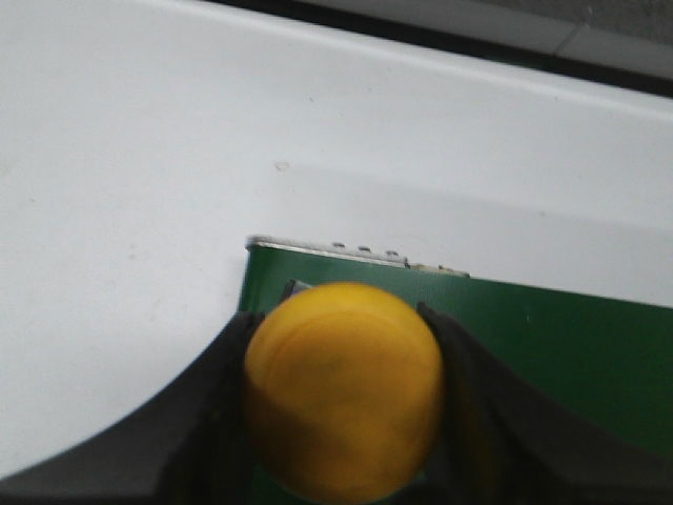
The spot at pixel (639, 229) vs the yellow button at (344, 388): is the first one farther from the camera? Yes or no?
yes
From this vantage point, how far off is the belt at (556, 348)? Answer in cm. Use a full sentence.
From the lens, the belt at (556, 348) is about 25.3 centimeters away.
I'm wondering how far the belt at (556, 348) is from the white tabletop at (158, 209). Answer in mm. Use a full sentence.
The distance separating the white tabletop at (158, 209) and the belt at (556, 348) is roughly 238 millimeters.
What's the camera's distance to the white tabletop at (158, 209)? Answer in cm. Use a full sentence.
From where the picture was taken, the white tabletop at (158, 209) is about 32.0 centimeters away.
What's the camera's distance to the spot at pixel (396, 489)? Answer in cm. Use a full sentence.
The depth of the spot at pixel (396, 489) is 9.6 centimeters.
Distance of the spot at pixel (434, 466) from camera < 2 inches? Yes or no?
no
